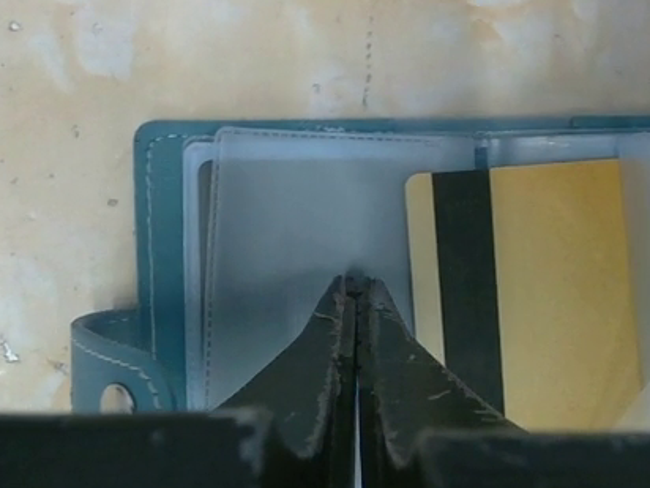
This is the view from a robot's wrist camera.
(1) From this vantage point, how far off is the surface at [183, 100]?
A) 0.267 metres
B) 0.812 metres
C) 0.154 metres
D) 0.466 metres
Solution: C
(2) The surface at [70, 281] — depth?
A) 0.155 metres
B) 0.083 metres
Solution: A
(3) How much distance separates the camera from the surface at [74, 217]?
A) 0.648 metres
B) 0.316 metres
C) 0.154 metres
D) 1.332 metres
Solution: C
(4) I need to know: is the surface at [431, 469] nearer the camera than the surface at [455, 362] is?
A) Yes
B) No
Solution: A
(5) How far away does the surface at [407, 73] sit from the point where this was shot?
A) 0.158 metres
B) 0.080 metres
C) 0.112 metres
D) 0.057 metres
Solution: A
(6) How far do you reckon the surface at [407, 73] is from the surface at [33, 98]?
A) 0.084 metres
B) 0.054 metres
C) 0.034 metres
D) 0.022 metres
Solution: A
(7) i need the depth for the surface at [33, 98]
A) 0.555 metres
B) 0.289 metres
C) 0.151 metres
D) 1.066 metres
Solution: C
